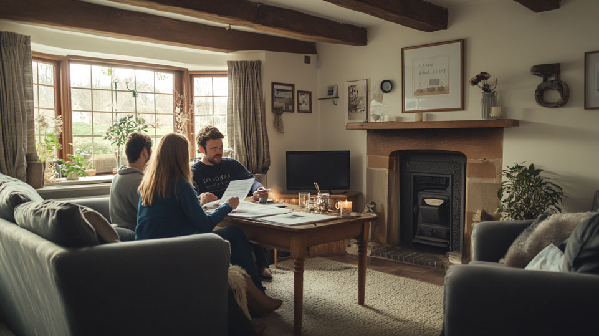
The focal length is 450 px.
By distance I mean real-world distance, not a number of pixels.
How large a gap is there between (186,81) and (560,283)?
444cm

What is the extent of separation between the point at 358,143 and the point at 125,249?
3.60 meters

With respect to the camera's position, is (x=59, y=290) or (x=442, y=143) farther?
(x=442, y=143)

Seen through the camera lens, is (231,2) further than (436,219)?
No

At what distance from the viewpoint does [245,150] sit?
502 cm

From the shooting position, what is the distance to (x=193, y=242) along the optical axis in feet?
6.81

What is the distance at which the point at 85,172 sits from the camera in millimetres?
4520

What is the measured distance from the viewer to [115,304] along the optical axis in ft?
6.19

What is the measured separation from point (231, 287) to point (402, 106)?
2984 millimetres

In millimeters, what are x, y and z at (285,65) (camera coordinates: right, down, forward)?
(-168, -1203, 5258)

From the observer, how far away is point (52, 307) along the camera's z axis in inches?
76.4

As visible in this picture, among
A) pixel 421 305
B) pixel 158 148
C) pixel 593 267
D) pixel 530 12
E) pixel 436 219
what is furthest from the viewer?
pixel 436 219

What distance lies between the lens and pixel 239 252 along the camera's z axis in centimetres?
284

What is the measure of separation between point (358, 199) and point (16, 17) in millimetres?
3699

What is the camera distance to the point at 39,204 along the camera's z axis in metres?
2.10

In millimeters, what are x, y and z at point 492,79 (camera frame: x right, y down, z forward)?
(1722, -789, 4008)

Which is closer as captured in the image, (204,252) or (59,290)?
(59,290)

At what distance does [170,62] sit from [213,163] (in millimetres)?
1800

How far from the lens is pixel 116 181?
2.91 meters

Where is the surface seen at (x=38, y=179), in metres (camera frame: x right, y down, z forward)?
(-2.23, 0.10, 3.85)

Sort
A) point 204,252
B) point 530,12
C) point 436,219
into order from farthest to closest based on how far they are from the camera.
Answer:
point 436,219 → point 530,12 → point 204,252

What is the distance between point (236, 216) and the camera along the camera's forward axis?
9.25 ft

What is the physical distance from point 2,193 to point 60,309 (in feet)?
3.49
